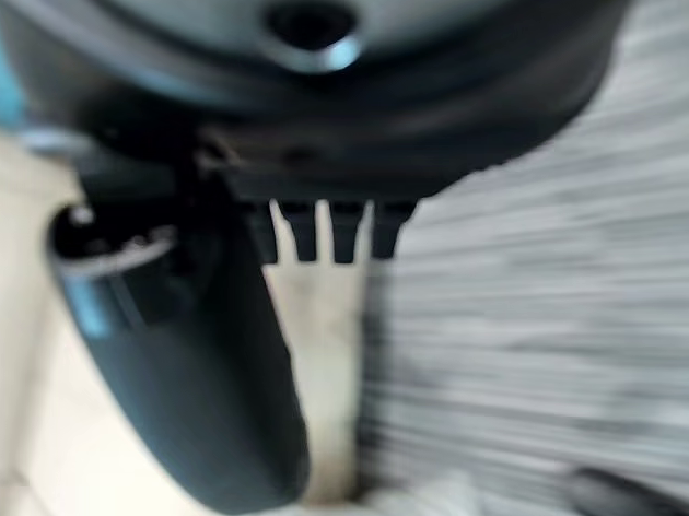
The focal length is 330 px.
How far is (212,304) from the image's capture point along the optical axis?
67 mm

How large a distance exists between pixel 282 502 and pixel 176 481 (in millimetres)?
33

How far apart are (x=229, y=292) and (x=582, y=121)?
2.572 feet

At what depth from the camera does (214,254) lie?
0.222 feet

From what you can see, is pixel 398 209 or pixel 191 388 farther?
pixel 398 209

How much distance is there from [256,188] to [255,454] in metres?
0.068

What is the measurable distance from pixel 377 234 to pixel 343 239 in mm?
13

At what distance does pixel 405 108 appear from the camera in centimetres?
4.9

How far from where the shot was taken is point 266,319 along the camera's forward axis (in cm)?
8.5

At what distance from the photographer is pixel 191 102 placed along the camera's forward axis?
0.155 feet

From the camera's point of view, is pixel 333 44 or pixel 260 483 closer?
pixel 333 44

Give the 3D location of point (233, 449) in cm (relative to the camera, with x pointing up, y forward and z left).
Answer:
(-4.9, 8.3, 2.8)

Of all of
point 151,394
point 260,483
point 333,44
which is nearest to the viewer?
point 333,44

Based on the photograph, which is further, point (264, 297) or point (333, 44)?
point (264, 297)

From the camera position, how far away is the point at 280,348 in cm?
9.3

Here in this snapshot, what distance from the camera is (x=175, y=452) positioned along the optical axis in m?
0.080

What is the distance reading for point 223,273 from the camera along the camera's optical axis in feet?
0.229

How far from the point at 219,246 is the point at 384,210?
0.175ft

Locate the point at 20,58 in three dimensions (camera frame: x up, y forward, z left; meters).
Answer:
(0.028, 0.046, 0.045)

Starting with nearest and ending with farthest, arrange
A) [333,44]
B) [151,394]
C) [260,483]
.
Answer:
[333,44] < [151,394] < [260,483]

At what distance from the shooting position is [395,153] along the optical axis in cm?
5.7

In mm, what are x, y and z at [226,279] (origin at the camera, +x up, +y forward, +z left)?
(-5, 71, 25)

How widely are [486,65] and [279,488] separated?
0.113 metres
